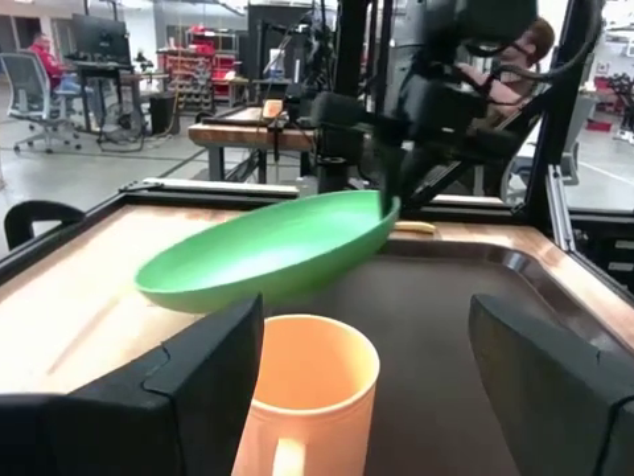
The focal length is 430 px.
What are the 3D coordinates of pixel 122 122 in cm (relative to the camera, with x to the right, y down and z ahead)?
(-228.3, -135.8, 510.0)

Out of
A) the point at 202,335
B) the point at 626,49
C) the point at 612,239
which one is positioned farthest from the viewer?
the point at 626,49

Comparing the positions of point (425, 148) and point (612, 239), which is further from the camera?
point (612, 239)

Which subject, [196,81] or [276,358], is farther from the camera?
[196,81]

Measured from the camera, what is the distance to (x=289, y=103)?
1924mm

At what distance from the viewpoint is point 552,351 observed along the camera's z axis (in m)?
0.072

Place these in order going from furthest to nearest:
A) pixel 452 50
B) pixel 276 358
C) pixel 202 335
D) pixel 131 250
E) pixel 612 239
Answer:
pixel 612 239 > pixel 131 250 > pixel 452 50 > pixel 276 358 > pixel 202 335

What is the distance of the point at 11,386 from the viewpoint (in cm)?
34.3

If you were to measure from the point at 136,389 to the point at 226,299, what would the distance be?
251 millimetres

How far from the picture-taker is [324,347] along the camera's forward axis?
27.0 centimetres

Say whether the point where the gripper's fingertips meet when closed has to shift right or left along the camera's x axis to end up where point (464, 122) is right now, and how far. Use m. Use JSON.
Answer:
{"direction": "right", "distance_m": 0.107}

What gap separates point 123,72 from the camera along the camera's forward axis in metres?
4.817

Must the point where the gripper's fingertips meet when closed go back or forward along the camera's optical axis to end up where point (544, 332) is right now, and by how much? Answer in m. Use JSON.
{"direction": "back", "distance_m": 0.029}

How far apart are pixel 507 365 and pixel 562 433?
1.8cm

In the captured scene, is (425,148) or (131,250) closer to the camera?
(425,148)

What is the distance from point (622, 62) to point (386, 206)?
17.027ft

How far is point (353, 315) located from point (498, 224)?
441mm

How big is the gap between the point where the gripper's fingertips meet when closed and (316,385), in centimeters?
18.3

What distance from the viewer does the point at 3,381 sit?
34.8 cm

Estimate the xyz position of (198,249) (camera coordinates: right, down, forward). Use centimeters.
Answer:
(-12.9, 1.2, 47.3)

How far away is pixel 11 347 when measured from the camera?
0.389 meters

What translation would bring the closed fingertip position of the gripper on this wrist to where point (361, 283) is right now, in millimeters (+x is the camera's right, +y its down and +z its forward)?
(41, 37, 421)

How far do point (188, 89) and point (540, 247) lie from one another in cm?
499.0

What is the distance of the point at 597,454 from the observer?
0.060m

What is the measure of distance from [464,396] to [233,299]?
0.673 ft

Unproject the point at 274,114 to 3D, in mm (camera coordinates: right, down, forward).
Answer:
(-189, -551, 1920)

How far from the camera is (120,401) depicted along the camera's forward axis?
58mm
